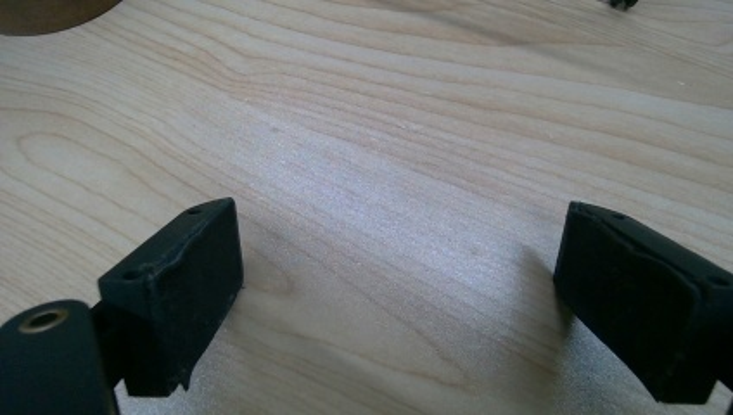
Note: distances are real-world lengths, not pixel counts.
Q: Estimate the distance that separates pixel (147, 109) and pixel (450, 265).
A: roughly 11.1 centimetres
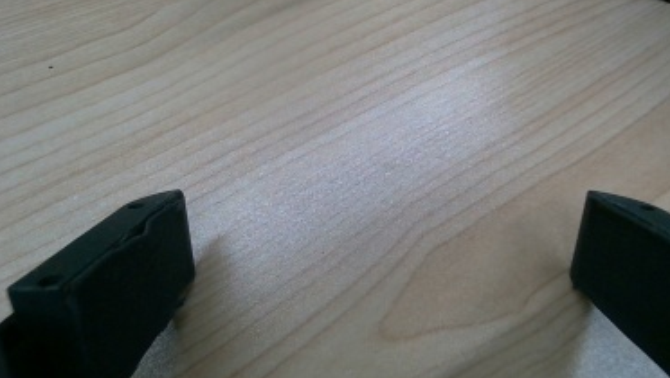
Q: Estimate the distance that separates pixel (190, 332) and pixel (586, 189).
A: roughly 10.7 centimetres
